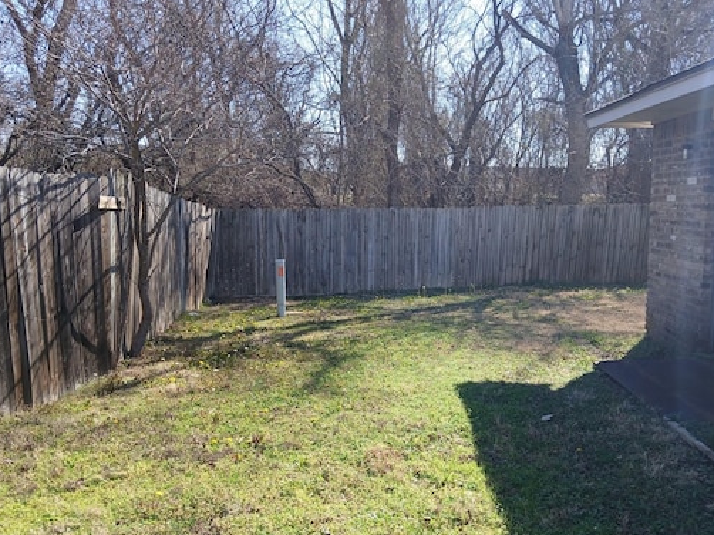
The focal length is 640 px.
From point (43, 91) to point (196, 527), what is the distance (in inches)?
260

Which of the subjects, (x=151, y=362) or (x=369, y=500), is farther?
(x=151, y=362)

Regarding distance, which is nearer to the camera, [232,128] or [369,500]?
[369,500]

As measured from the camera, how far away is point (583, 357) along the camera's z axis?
664cm

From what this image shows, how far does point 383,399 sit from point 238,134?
450cm

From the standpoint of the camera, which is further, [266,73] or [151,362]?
[266,73]

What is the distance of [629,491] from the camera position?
3.42 meters

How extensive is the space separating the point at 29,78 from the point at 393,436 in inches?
271

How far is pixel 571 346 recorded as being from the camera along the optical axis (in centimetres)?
722

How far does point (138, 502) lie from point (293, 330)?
5.19 metres

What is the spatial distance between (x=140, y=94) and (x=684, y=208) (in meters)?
5.46

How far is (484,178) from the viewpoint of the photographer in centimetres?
1636

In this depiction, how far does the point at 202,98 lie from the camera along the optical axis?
22.2 ft

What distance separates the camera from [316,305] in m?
11.1

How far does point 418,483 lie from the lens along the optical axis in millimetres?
3654

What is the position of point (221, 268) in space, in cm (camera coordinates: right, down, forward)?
(-262, 2, 1233)

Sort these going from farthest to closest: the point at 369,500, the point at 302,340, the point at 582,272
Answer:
the point at 582,272
the point at 302,340
the point at 369,500

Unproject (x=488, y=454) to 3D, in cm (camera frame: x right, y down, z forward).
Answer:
(85, 121, 407)

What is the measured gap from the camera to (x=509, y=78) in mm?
16936

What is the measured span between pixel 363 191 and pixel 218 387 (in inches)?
406

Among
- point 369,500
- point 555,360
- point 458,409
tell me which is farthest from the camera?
point 555,360

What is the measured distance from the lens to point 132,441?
4416 millimetres

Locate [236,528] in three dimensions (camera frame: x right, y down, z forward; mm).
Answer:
(-597, 1298, 3120)
